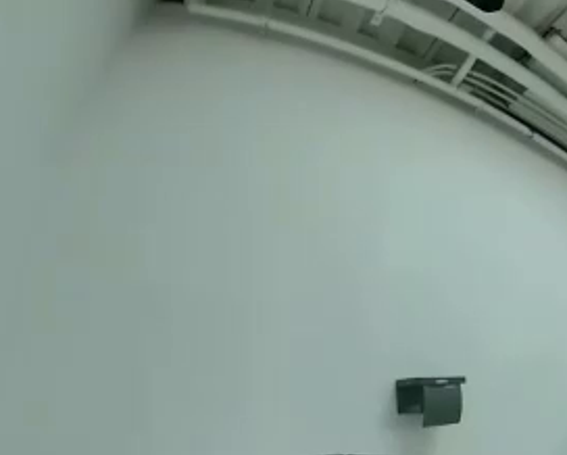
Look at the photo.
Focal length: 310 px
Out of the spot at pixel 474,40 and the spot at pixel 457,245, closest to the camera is the spot at pixel 457,245.
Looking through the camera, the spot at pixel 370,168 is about 1.120 m away.
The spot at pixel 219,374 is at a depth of 0.683 m.
